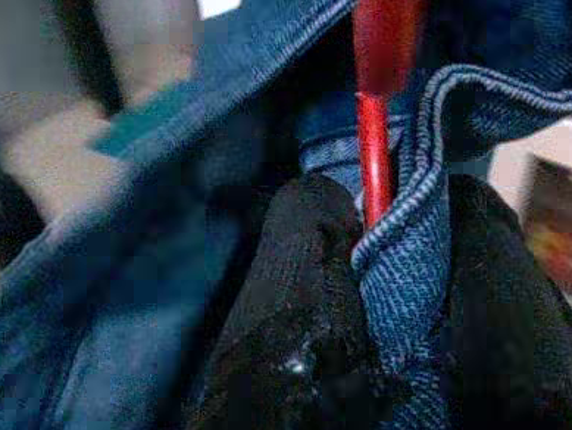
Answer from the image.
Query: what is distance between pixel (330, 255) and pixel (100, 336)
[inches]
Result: 2.6
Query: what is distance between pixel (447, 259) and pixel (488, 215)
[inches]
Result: 0.4
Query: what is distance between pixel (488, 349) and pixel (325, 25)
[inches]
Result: 1.8
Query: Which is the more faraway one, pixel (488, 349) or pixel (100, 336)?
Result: pixel (100, 336)
